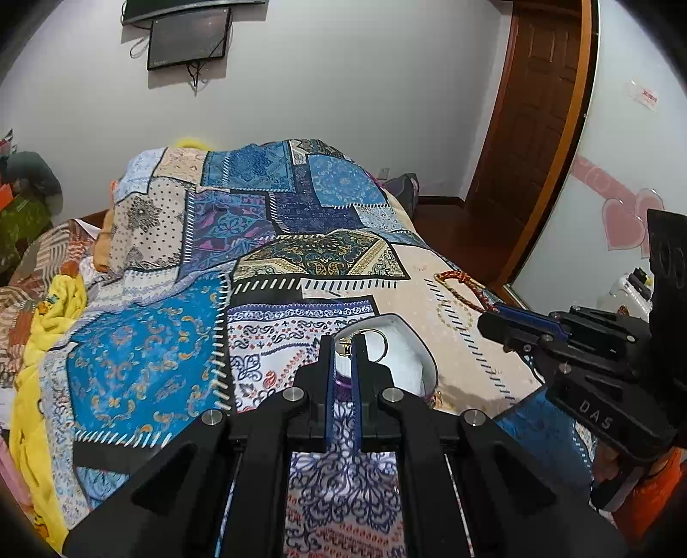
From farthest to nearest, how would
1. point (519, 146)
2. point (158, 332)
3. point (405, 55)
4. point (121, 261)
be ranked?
point (519, 146) > point (405, 55) > point (121, 261) > point (158, 332)

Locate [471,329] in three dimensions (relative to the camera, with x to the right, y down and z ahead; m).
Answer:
(0.165, 0.068, 0.309)

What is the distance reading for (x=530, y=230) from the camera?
3.208 feet

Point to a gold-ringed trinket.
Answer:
(373, 344)

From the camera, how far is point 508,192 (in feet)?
5.34

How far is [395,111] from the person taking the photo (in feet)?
4.70

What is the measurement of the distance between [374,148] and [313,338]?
1.61m

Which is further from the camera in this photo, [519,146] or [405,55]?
[519,146]

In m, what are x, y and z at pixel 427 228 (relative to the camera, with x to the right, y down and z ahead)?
(0.581, -0.339, 1.772)

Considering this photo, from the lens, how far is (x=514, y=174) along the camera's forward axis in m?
1.53

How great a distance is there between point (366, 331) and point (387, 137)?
163.8cm

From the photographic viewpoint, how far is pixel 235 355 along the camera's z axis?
222 millimetres

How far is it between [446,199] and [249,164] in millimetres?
1892

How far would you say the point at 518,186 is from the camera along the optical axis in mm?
1521

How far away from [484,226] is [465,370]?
200.2cm

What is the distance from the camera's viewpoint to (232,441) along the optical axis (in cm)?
6.0

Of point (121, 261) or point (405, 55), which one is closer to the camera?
point (121, 261)

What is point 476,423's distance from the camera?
62mm
